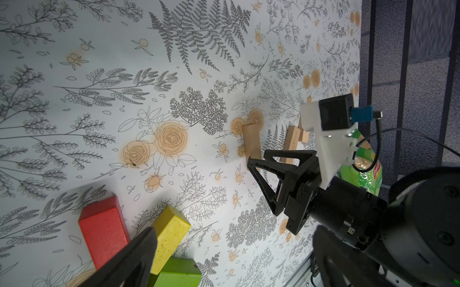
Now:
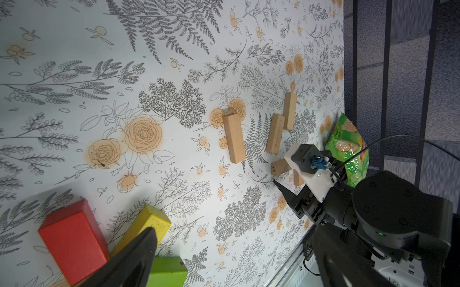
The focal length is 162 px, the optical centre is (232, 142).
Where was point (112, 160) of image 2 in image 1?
[141, 161]
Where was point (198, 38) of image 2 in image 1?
[226, 51]
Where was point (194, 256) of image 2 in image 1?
[206, 260]
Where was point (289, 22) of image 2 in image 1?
[308, 39]
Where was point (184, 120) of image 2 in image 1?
[207, 127]
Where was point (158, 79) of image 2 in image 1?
[188, 87]
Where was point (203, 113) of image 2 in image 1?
[224, 121]
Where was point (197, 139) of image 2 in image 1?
[217, 146]
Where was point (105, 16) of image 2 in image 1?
[148, 30]
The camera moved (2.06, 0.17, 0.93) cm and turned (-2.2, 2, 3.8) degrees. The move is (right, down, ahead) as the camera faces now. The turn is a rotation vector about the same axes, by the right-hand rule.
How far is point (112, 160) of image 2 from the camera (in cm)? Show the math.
In image 1: (141, 161)
Lens distortion: small
Without the rotation = (141, 161) rotated by (2.2, -2, -3.8) degrees = (135, 161)
Parallax in x = 135 - 112 = 23 px
Pixels from centre = 135 - 232 = -97 px
Depth = (focal length * move right - pixels from centre * move ahead) / parallax = (162 * 2.06 - (-97) * 0.93) / 23 = (333.72 - (-90.21)) / 23 = 423.93 / 23 = 18.4 cm
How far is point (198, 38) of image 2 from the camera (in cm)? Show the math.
In image 1: (226, 51)
Lens distortion: small, but non-square pixels can throw off triangulation
Estimated depth ~ 22.4 cm
